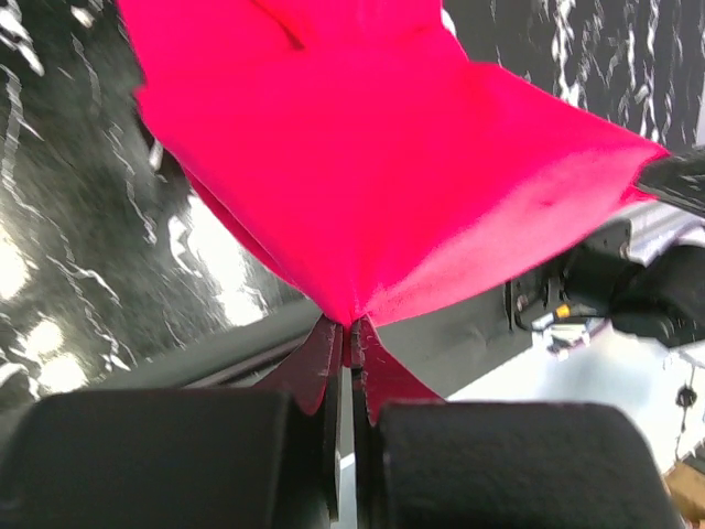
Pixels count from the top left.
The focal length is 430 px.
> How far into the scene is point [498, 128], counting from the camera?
223 millimeters
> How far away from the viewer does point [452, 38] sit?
303 millimeters
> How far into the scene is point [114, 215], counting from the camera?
246 millimeters
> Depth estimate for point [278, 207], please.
181 millimeters
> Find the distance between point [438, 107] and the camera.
246 millimeters
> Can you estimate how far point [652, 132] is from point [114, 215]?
553 millimeters
